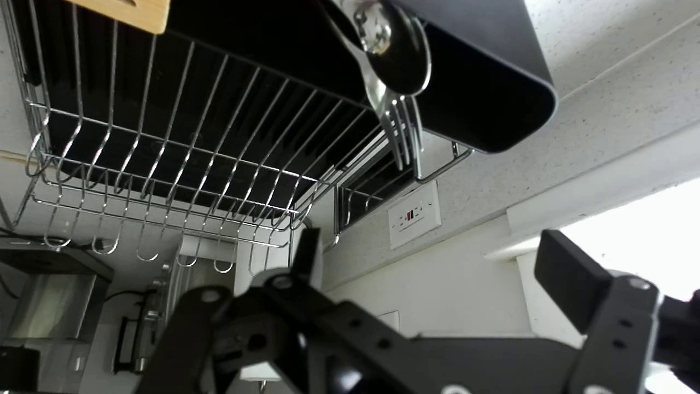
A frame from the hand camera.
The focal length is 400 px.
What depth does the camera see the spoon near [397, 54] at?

about 171 millimeters

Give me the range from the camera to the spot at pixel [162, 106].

about 374 millimeters

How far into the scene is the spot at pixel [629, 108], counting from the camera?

about 421 millimeters

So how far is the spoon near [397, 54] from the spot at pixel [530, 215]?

about 388 millimeters

